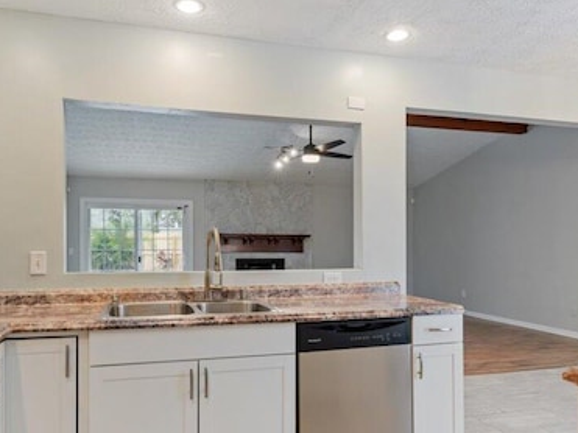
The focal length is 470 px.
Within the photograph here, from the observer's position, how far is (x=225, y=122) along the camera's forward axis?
248 inches

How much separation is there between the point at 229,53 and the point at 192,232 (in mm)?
5654

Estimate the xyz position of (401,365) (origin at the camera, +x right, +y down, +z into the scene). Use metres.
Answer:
(0.57, 0.76, 2.42)

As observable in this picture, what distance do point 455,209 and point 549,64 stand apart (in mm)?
5310

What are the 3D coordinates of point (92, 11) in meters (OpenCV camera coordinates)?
(-1.06, -1.10, 2.52)

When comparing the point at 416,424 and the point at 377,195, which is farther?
the point at 377,195

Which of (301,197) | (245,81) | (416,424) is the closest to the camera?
(416,424)

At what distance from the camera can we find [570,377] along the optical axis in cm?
115

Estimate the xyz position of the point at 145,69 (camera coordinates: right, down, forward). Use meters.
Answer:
(-0.83, -0.85, 2.71)

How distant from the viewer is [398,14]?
2.68 metres

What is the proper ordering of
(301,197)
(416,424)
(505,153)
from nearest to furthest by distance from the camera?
(416,424) < (505,153) < (301,197)

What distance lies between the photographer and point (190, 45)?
2804 millimetres

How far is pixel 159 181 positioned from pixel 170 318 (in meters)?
6.32

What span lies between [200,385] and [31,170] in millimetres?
1461

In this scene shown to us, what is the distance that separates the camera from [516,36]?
3.00 metres

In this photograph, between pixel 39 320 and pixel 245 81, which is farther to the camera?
pixel 245 81

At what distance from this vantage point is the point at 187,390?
6.79 ft

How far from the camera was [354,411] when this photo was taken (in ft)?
7.62

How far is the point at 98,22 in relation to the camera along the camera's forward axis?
2626 millimetres

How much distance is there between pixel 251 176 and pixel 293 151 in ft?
5.72

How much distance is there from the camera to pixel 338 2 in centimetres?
253

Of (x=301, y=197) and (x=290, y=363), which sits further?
(x=301, y=197)

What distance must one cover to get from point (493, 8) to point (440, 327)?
1749 millimetres
